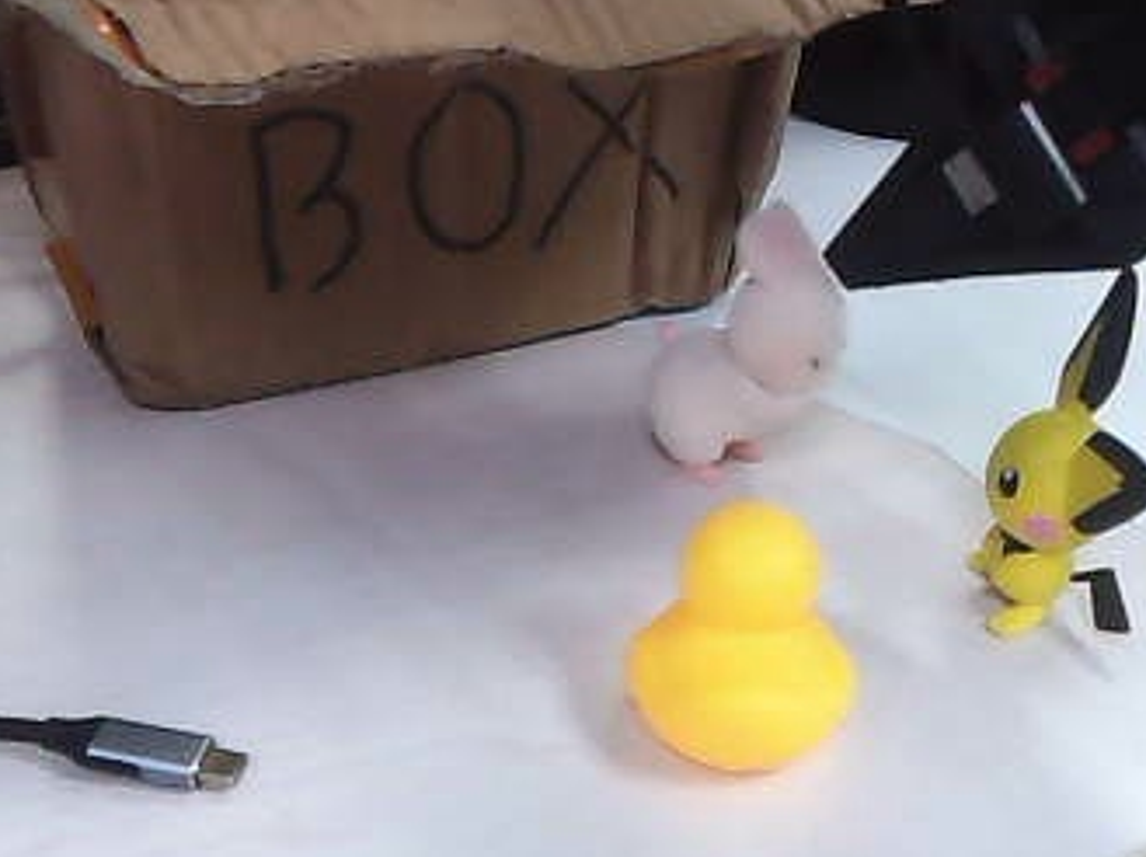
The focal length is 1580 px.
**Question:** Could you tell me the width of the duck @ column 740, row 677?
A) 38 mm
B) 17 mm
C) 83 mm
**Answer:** A)

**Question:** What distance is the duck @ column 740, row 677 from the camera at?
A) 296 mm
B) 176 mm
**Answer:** A)

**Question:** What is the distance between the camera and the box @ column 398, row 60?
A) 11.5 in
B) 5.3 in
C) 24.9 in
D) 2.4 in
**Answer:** A)

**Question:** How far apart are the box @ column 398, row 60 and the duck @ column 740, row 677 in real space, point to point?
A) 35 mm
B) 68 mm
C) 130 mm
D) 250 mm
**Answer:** C)

